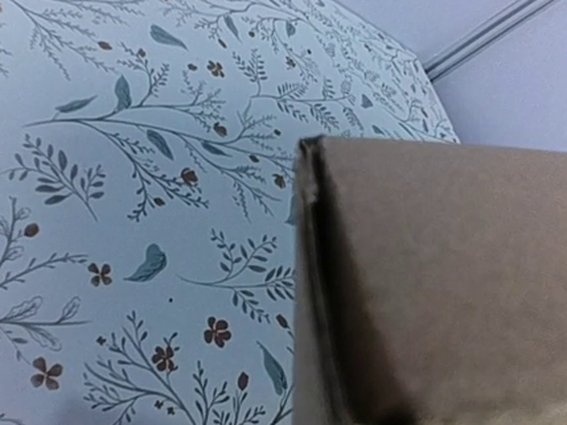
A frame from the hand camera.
For my depth test, please say which of the point at (132,203) and the point at (97,396) is the farther object.
point at (132,203)

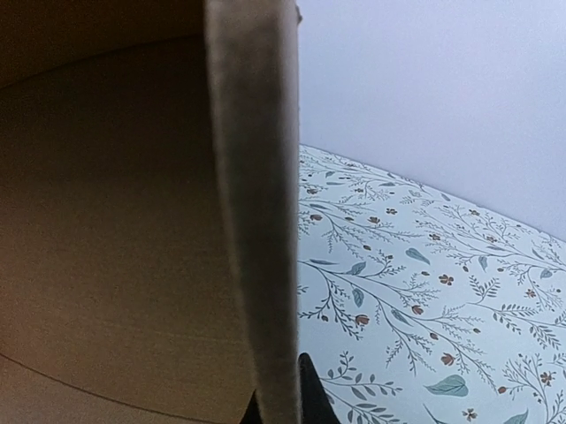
For my depth test, please say which of the point at (516,372) and the point at (523,186) is the farther object.
point at (523,186)

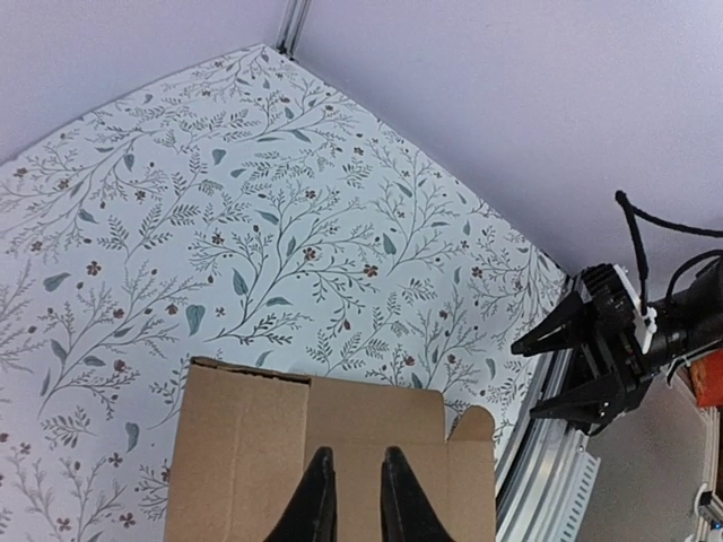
For my depth test, please say which of the point at (489,308) and the point at (52,321) is the farther object.
point at (489,308)

